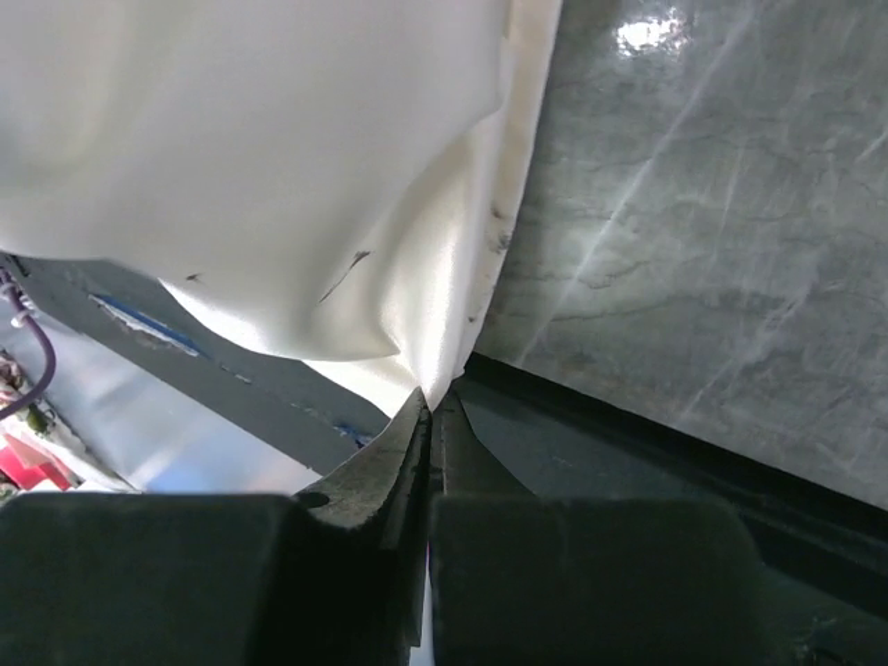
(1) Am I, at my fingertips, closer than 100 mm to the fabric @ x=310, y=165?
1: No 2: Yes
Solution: 2
